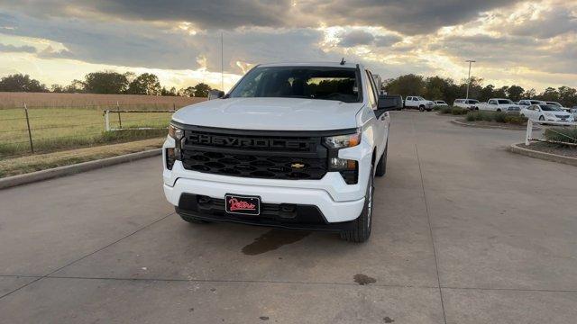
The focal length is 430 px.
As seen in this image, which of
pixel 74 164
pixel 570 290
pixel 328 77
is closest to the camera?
pixel 570 290

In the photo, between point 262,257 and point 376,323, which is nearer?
point 376,323

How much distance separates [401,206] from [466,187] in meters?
1.93

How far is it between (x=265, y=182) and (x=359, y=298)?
3.95 ft

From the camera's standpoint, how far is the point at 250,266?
12.5 feet

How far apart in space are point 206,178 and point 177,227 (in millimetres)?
1267

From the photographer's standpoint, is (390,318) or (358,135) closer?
(390,318)

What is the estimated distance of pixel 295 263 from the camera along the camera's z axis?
154 inches

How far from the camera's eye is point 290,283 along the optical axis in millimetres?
3494

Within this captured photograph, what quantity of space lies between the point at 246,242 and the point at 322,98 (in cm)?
189

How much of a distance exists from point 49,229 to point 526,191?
22.7ft

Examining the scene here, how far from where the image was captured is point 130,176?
7.49 metres

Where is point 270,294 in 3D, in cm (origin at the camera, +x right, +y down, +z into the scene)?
(-14, 103, 330)

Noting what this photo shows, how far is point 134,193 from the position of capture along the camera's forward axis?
6.30m

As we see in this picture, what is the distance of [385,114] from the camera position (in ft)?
23.3

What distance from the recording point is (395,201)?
6156 millimetres

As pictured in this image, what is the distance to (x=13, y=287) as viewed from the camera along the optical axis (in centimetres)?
337

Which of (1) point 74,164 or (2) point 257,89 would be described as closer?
(2) point 257,89

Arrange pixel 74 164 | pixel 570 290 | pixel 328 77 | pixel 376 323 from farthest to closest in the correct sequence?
pixel 74 164, pixel 328 77, pixel 570 290, pixel 376 323

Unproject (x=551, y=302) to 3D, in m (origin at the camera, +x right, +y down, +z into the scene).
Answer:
(2.00, 1.07, 3.24)

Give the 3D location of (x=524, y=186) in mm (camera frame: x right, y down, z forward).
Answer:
(4058, 427, 7340)

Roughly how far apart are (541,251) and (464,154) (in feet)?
24.8

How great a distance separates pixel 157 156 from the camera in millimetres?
9977
